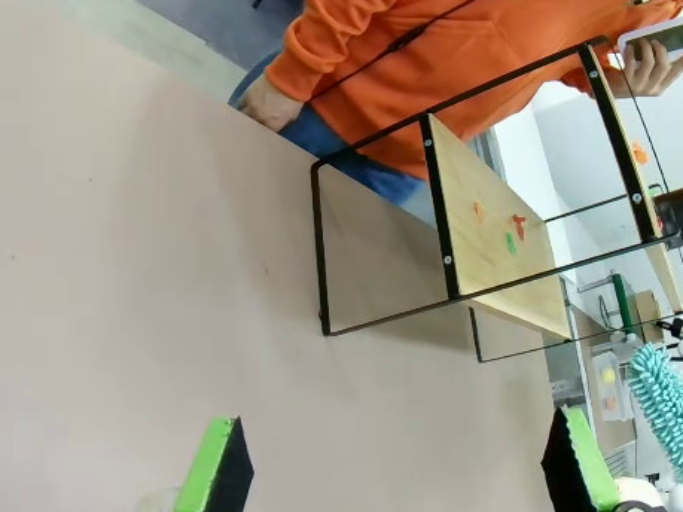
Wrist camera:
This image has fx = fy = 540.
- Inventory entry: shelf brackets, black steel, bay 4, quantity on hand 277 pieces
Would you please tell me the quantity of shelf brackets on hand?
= 277 pieces
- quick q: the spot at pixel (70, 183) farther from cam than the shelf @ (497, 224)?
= No.
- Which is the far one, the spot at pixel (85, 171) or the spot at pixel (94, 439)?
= spot at pixel (85, 171)
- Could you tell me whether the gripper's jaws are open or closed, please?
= Open, spread wide apart
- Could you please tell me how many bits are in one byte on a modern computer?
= Eight bits
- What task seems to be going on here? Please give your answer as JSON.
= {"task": "unclear, possibly tidying or dusting a small shelf", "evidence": ["black-framed shelf with wooden boards", "small coloured bits on a board", "fluffy light-blue item that looks like a duster"]}
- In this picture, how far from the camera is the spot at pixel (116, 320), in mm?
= 374
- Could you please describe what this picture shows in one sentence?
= A camera with green-and-black gripper fingers in view looks over a pale tabletop at a black-framed rack with wooden boards, while a person in an orange hoodie stands beside the table holding a device.
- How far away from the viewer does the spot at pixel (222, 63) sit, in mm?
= 1904
